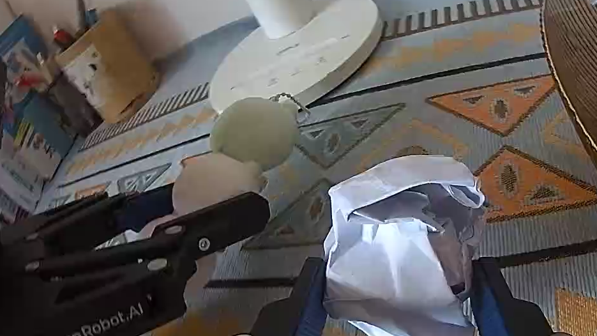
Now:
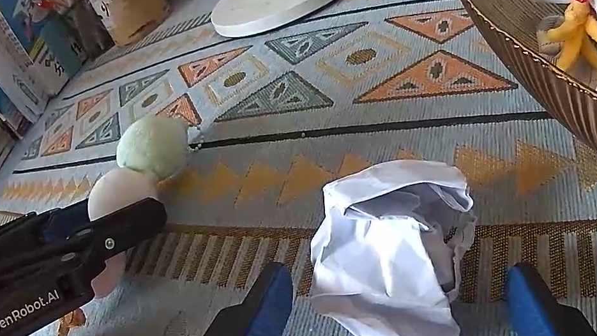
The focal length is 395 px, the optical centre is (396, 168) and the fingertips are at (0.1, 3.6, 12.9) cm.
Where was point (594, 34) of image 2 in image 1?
out of view
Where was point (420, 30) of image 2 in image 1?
[473, 116]
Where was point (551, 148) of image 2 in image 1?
out of view
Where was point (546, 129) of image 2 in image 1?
out of view
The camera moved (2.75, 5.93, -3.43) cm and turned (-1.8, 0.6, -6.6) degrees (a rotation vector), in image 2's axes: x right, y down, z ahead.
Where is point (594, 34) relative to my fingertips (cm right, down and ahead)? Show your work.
In image 1: out of view, so can't triangulate
Depth by eye ≈ 13.1 cm
Right of the camera ≈ 7.6 cm
Down from the camera ≈ -5.1 cm
Offset = (right, down, depth) - fingertips = (7.6, -5.1, 13.1) - (0.1, 3.6, 12.9) = (7.5, -8.7, 0.2) cm
Is that point where the fingertips would close? no
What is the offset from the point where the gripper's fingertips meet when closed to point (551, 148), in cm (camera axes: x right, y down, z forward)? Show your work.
In image 1: out of view, so can't triangulate
Depth by eye ≈ 16.2 cm
Right of the camera ≈ 6.7 cm
Down from the camera ≈ -0.9 cm
Offset = (right, down, depth) - fingertips = (6.7, -0.9, 16.2) - (0.1, 3.6, 12.9) = (6.6, -4.5, 3.3) cm
Is that point where the fingertips would close? no
